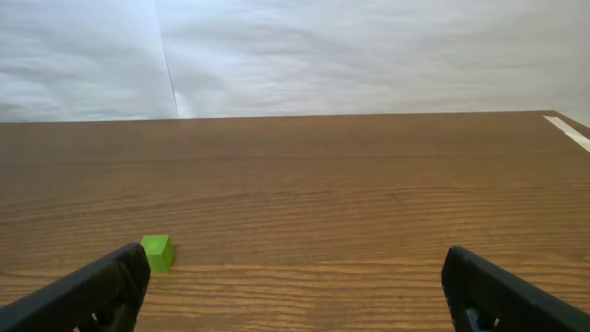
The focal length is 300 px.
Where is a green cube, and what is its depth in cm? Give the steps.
Location: (157, 243)
Opposite edges: (153, 235), (167, 271)
Span in the image = √((167 - 153)² + (271 - 235)²) = 39 px
True span ≈ 3.9 cm
Depth = focal length · true span / span in the image = 300 · 3.9 / 39 = 30.0 cm
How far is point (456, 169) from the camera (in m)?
0.456
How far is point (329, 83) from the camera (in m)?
0.606
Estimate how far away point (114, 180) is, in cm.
44.9
